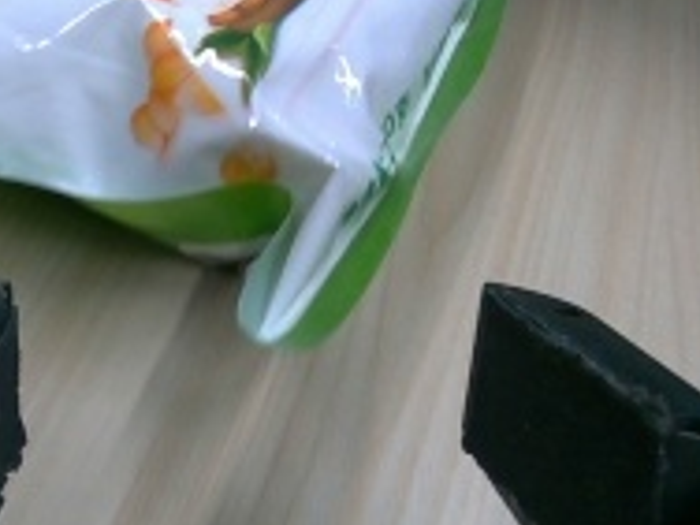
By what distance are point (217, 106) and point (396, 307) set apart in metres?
0.063

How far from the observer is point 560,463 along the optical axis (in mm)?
90

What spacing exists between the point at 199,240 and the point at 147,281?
0.022m

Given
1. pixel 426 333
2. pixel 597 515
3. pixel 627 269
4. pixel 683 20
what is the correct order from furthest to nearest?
1. pixel 683 20
2. pixel 627 269
3. pixel 426 333
4. pixel 597 515

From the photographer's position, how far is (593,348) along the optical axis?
0.089 metres

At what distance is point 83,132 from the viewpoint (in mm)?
135

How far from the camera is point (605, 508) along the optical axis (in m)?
0.083

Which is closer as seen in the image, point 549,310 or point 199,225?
point 549,310

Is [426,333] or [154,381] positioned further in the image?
[426,333]

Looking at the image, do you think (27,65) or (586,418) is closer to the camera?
(586,418)

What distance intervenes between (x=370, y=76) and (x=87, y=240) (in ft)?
0.214

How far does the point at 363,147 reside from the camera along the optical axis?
139 millimetres

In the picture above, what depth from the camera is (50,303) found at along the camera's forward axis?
15.1cm

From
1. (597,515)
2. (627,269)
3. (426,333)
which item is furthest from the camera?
(627,269)

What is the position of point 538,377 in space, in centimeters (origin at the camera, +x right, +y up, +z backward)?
(2.0, -1.3, -9.4)

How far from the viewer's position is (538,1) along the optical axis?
0.828 feet

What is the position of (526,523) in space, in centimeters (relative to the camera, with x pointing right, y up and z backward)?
(1.9, -2.9, -9.5)

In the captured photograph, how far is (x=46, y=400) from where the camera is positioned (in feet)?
0.457

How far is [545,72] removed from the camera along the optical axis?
0.764 feet

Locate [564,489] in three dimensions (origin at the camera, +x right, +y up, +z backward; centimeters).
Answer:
(2.1, -2.4, -8.9)

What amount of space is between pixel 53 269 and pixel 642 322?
0.124 m

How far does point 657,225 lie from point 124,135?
131 millimetres
